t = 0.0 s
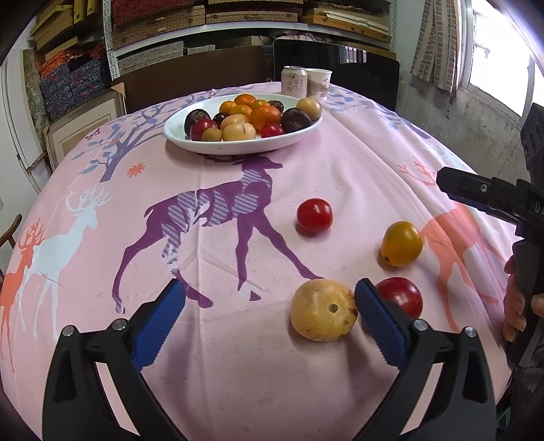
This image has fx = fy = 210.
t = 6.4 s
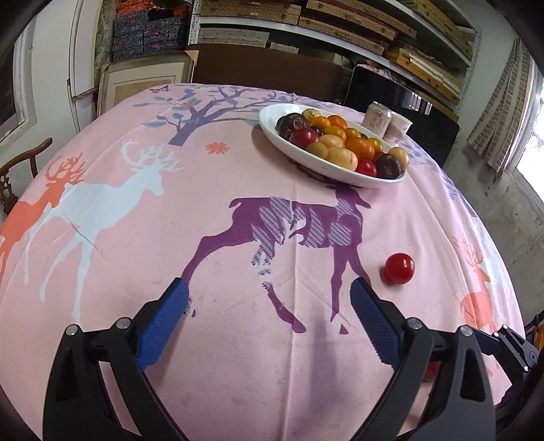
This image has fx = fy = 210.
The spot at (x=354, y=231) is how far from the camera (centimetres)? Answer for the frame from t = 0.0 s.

18.0

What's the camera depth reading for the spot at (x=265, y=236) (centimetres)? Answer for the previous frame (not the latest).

17.7

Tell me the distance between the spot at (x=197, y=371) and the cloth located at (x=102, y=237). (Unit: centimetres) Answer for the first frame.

17.0

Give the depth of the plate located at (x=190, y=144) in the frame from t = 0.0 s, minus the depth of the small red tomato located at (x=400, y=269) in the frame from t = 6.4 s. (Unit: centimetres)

6.8

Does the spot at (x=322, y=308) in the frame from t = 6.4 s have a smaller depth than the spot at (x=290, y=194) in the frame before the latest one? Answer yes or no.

Yes

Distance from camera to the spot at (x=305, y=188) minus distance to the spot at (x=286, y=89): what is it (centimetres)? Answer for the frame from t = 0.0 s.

-21.4

